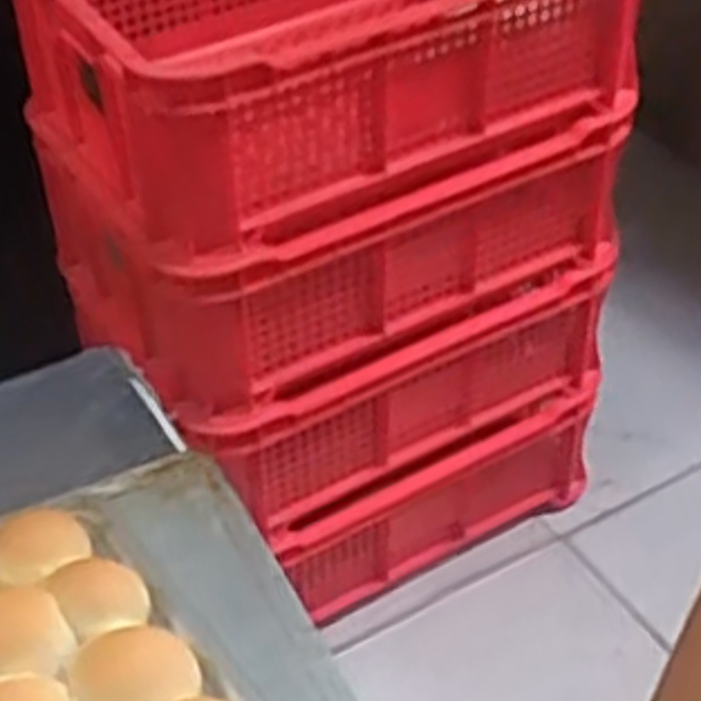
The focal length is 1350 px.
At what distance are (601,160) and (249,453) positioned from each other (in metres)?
0.428

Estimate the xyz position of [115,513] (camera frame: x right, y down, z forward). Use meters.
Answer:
(-0.115, 0.080, 0.663)

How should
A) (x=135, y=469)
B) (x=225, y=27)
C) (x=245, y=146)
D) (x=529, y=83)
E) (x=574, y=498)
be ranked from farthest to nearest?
(x=574, y=498) → (x=225, y=27) → (x=529, y=83) → (x=245, y=146) → (x=135, y=469)

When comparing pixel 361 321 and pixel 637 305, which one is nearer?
pixel 361 321

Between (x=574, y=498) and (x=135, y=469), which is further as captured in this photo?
(x=574, y=498)

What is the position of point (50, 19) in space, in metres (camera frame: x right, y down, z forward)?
(-0.248, -0.274, 1.123)

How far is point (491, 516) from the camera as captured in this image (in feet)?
4.917

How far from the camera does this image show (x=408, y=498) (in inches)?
54.82

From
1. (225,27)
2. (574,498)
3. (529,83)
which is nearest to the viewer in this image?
(529,83)

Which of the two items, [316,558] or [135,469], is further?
[316,558]

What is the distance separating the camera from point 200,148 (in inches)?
40.78

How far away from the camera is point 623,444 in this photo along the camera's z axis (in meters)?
1.585

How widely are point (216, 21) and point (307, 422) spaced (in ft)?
1.312

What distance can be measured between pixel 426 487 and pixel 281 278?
0.365 meters

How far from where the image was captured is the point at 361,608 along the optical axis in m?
1.455

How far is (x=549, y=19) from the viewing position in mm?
1137

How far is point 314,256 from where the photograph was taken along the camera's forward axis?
1.139m

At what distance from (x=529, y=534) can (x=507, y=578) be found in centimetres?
6.1

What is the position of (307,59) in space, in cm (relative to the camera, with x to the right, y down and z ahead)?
(-3.2, -22.3, 103.3)

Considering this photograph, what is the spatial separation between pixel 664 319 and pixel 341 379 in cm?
89.5

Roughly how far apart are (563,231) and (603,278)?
9.0 centimetres

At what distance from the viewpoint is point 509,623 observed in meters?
1.464

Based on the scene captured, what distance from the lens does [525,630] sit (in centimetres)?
145.6
